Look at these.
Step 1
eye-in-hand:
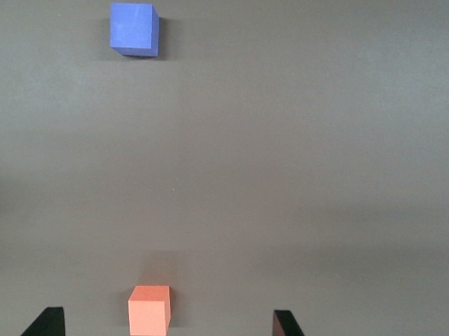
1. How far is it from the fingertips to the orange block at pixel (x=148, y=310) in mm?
approx 447 mm
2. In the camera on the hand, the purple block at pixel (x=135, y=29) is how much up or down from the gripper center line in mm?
242 mm up in the tool frame.
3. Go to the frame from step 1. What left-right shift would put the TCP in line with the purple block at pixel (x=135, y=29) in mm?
70 mm left or so.
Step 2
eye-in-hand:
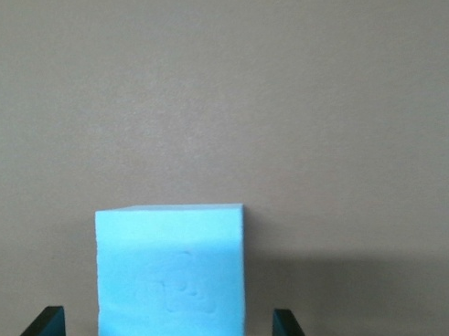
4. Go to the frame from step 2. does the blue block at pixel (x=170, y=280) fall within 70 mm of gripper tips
yes
